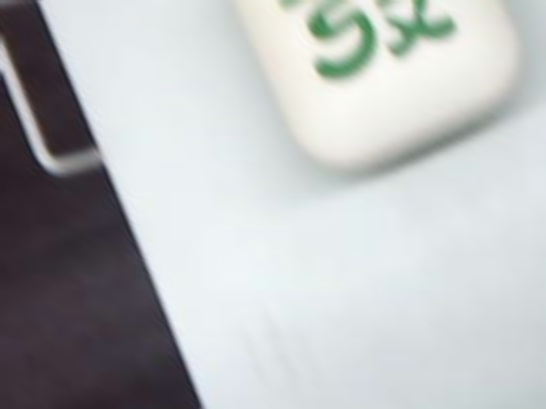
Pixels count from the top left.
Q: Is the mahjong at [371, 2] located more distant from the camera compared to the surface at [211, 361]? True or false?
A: False.
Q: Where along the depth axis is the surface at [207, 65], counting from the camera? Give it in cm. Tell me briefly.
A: Its depth is about 37.4 centimeters.
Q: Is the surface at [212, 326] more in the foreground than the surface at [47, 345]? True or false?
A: True.
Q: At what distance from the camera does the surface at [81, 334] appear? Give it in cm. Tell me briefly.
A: That's 107.6 centimeters.
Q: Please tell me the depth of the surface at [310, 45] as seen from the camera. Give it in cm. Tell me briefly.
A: 30.3 centimeters, roughly.
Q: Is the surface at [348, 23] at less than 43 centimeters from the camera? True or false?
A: True.
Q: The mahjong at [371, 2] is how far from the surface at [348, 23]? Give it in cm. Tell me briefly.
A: Straight line: 1.0 centimeters.
